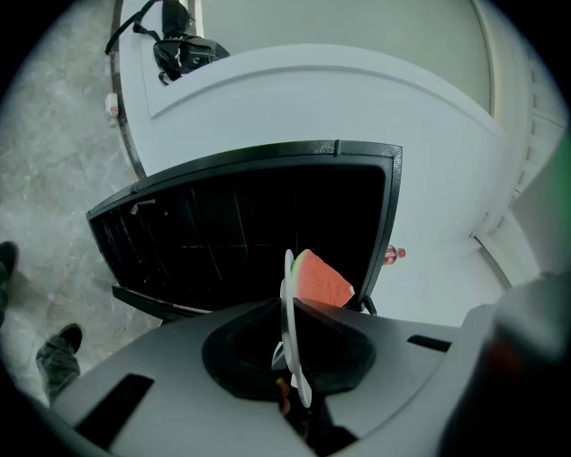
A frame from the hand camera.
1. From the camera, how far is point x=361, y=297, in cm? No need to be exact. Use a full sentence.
In camera coordinates, point x=361, y=297 has a depth of 28 cm.
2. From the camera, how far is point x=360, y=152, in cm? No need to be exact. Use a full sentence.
In camera coordinates, point x=360, y=152 has a depth of 17 cm.
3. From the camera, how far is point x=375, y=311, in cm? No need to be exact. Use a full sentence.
In camera coordinates, point x=375, y=311 has a depth of 27 cm.
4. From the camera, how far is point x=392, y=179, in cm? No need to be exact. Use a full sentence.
In camera coordinates, point x=392, y=179 has a depth of 18 cm.
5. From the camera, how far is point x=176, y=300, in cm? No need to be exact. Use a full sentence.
In camera coordinates, point x=176, y=300 has a depth of 33 cm.
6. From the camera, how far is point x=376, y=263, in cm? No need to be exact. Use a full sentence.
In camera coordinates, point x=376, y=263 has a depth of 24 cm.
